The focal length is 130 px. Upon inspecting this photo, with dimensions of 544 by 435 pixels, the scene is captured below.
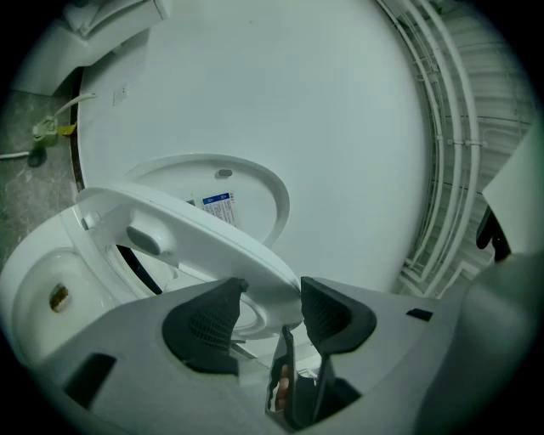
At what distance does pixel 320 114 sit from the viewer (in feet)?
1.338

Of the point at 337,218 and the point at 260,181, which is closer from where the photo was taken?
the point at 260,181

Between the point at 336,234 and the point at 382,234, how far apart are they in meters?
0.563

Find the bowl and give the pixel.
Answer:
(42, 279)

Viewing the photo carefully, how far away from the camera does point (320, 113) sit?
40.6cm

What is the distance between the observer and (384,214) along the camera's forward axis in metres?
0.746

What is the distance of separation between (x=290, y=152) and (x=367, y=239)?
76.5 centimetres

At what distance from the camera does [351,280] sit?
2.830 ft

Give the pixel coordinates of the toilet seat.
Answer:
(169, 228)

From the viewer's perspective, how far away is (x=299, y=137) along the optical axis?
41.8 centimetres

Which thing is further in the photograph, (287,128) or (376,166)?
(376,166)

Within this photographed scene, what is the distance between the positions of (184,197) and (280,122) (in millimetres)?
392

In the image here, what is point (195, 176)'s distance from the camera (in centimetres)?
31.5

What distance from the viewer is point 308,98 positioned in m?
0.377

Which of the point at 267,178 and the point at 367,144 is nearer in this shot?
the point at 267,178

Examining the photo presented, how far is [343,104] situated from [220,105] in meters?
0.506

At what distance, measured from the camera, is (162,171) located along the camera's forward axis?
26.8 cm

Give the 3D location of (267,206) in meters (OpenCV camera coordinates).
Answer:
(-0.017, -0.032, 0.451)

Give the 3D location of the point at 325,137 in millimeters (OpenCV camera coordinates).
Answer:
(211, -313, 442)
